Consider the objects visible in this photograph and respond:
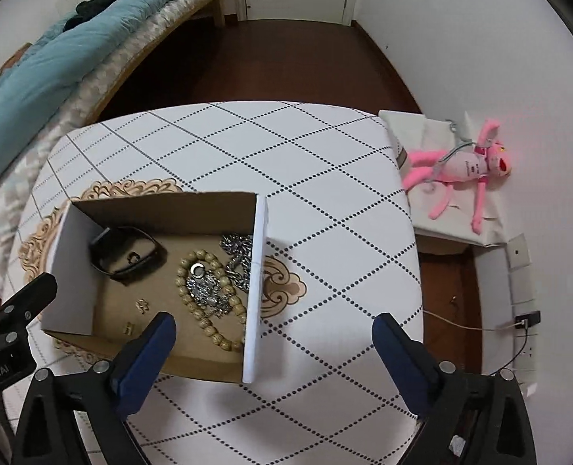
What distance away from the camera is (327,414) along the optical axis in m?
0.163

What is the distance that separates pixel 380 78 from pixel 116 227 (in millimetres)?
1457

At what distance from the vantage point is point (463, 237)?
0.511m

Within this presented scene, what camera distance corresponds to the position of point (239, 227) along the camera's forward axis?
204mm

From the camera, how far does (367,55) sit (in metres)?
1.240

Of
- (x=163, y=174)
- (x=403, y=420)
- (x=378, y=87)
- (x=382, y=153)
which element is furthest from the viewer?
(x=378, y=87)

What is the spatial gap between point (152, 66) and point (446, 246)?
69.68 inches

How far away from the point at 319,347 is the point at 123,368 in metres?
0.161

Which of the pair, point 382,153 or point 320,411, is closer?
point 320,411

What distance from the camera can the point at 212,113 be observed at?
290 millimetres

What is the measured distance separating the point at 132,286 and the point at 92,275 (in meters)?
0.048

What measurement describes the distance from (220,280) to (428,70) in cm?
113.8

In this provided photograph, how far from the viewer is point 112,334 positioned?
17.5 centimetres

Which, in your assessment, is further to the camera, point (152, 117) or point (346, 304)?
point (152, 117)

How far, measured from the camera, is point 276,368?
0.588 feet

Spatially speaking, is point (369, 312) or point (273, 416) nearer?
point (273, 416)

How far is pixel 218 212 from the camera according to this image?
0.592 ft

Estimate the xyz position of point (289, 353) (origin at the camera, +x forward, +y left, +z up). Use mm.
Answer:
(184, -3, -100)

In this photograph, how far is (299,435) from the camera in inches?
6.08

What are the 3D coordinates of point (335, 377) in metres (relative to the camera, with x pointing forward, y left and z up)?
(0.177, -0.043, -0.121)

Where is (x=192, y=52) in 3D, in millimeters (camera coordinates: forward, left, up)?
(1171, 581, 1170)

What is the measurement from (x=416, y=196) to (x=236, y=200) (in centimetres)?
52.7

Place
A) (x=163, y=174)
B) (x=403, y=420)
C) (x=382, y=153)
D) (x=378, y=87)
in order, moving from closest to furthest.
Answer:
(x=403, y=420) < (x=163, y=174) < (x=382, y=153) < (x=378, y=87)
